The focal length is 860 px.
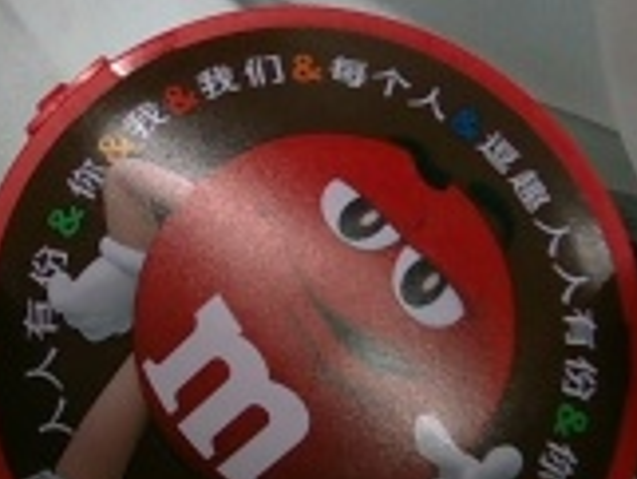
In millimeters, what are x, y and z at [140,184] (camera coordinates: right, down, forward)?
(-17, -5, 79)

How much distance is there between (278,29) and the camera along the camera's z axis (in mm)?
74

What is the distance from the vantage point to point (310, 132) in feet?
0.27

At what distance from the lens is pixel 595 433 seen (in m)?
0.08

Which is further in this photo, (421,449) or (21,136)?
(21,136)

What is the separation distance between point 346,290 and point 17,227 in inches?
1.16

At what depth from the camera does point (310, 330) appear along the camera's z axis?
0.08 meters

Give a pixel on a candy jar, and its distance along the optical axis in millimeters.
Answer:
(306, 346), 77 millimeters

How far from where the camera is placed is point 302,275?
7.9cm

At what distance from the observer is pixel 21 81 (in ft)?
0.49

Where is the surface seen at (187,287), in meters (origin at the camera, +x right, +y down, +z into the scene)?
(-0.012, 0.004, 0.077)

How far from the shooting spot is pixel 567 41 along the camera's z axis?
0.14 metres

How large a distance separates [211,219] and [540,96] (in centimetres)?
8.7

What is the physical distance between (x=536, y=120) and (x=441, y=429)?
0.03 m

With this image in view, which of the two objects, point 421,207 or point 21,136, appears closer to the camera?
point 421,207

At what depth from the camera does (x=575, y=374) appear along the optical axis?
3.19 inches
